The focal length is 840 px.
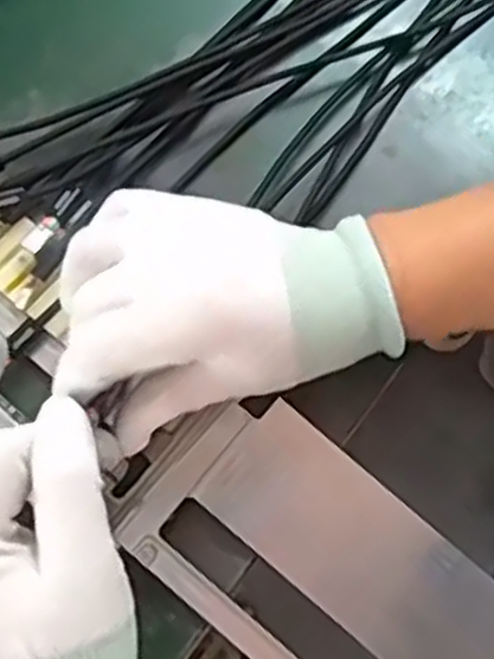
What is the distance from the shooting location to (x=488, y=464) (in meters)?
1.173

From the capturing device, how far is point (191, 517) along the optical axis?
0.363 meters

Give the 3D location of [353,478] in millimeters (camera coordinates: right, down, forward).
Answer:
(47, 64, 371)

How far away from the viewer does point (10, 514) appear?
0.301m

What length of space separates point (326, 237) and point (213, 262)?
0.053m

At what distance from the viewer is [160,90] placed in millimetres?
426

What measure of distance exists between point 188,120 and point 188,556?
213mm

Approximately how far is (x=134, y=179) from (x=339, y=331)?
0.156m

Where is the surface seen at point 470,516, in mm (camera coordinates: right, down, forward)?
(316, 259, 1189)

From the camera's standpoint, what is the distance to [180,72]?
0.429 meters

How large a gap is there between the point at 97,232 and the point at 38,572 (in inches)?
4.85

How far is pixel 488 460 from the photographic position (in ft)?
3.845

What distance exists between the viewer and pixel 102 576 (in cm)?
30.3

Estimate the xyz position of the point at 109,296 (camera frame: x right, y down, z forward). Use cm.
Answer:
(-5.0, -1.3, 31.1)

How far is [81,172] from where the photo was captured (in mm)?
407

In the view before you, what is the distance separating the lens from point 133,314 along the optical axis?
30.2 cm
